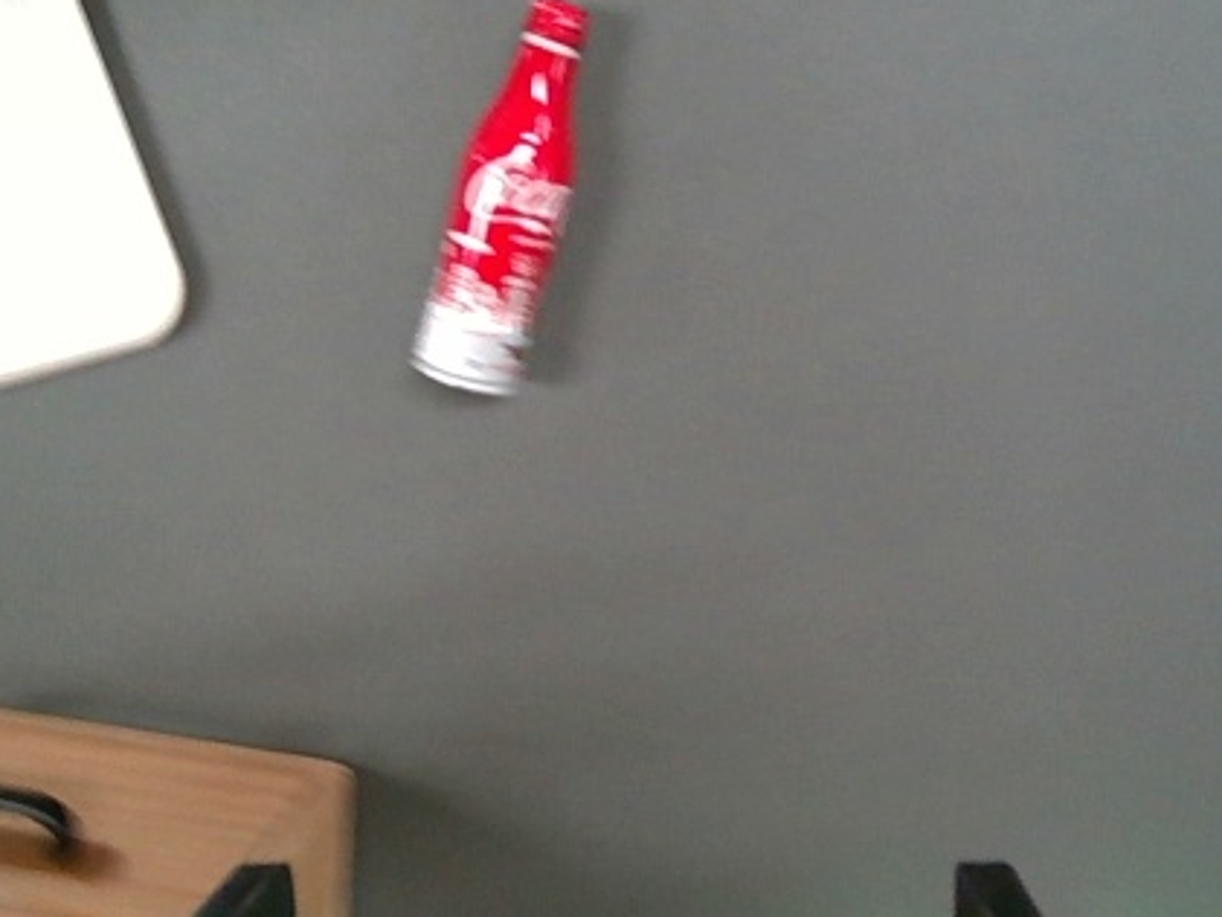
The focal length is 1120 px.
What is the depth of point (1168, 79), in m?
0.529
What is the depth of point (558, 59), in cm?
51.8
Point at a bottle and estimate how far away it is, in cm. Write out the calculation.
Pixel: (518, 163)
Endpoints: (461, 388), (562, 1)
Span in the image = sqrt((562 - 461)^2 + (388 - 1)^2) = 400 px
True span ≈ 19.0 cm
Depth = focal length * true span / span in the image = 1120 * 19.0 / 400 = 53.2 cm
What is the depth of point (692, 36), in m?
0.538
